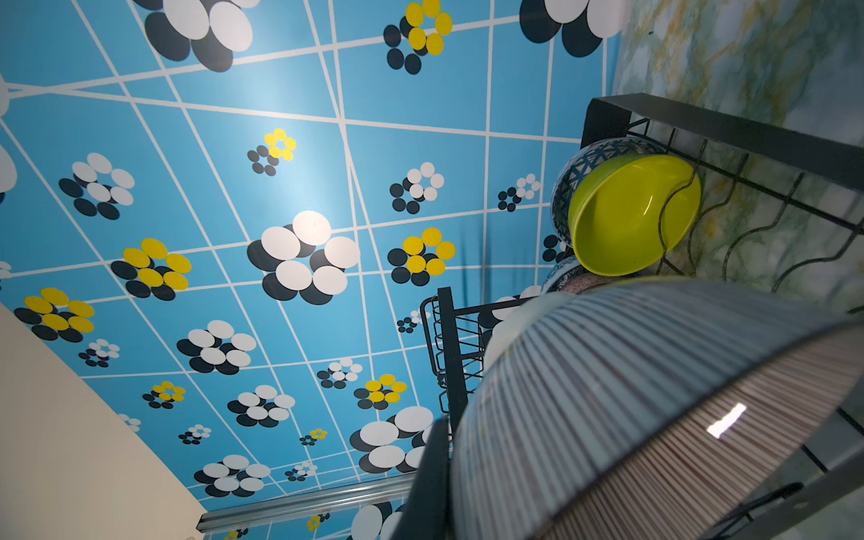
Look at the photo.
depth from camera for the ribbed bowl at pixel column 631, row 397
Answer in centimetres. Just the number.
5.1
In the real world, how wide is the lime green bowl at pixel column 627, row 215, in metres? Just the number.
0.114
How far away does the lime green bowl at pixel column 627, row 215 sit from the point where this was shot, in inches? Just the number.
12.2
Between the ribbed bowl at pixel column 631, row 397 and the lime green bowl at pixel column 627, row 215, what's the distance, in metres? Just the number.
0.308
